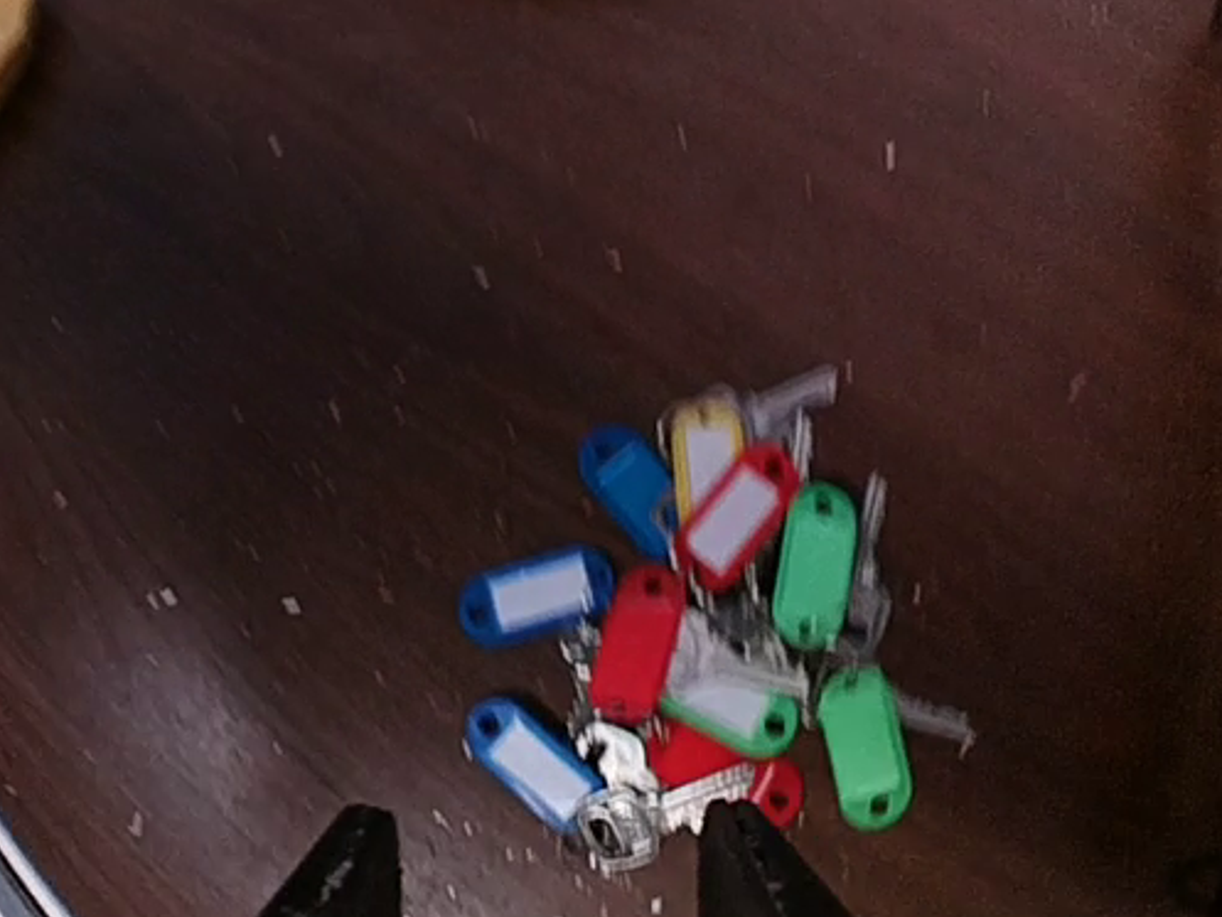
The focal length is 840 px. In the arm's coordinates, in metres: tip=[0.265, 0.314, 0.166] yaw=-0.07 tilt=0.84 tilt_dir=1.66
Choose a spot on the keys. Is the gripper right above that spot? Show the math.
Keys: pixel (733, 515)
Where the gripper would land: (633, 787)
Offset right in the picture ≈ 0.034 m
Offset up in the picture ≈ 0.078 m
Picture right, in the arm's axes = (cos(yaw), sin(yaw)) = (cos(-0.07), sin(-0.07)) = (0.998, -0.070)
Picture up, in the arm's axes = (-sin(yaw), cos(yaw)) = (0.070, 0.998)
Move = offset right × picture right + offset up × picture up = 0.034 × (0.998, -0.070) + 0.078 × (0.070, 0.998) = (0.039, 0.075) m
Goal = tip + move = (0.265, 0.314) + (0.039, 0.075) = (0.304, 0.389) m
Distance to move = √(0.039² + 0.075²) = 0.085 m
Lined up (within 0.02 m)? 0.085 ≥ 0.02, so no
